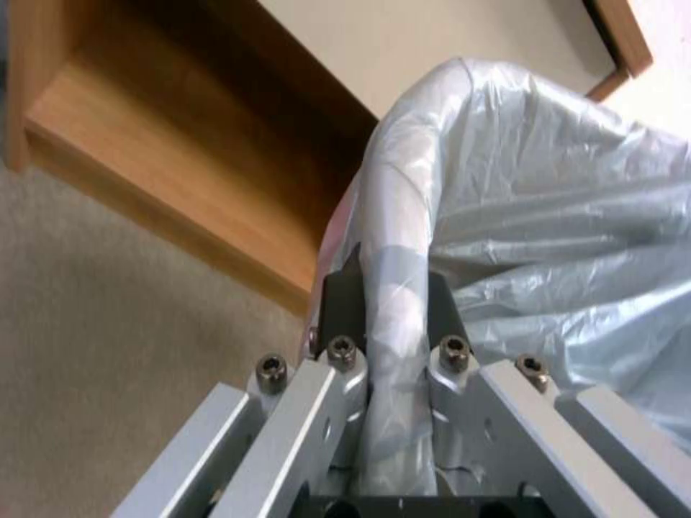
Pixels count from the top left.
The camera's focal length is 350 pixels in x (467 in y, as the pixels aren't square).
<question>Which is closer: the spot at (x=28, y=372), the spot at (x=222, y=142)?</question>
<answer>The spot at (x=28, y=372)</answer>
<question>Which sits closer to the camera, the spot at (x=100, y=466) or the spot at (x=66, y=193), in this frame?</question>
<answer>The spot at (x=100, y=466)</answer>
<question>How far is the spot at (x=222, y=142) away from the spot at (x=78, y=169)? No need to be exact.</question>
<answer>Roughly 160 mm</answer>
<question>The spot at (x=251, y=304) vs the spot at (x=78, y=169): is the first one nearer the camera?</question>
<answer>No</answer>
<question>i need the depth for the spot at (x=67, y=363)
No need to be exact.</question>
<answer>Roughly 322 mm</answer>
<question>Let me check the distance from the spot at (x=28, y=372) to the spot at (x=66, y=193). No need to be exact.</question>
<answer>Roughly 148 mm</answer>
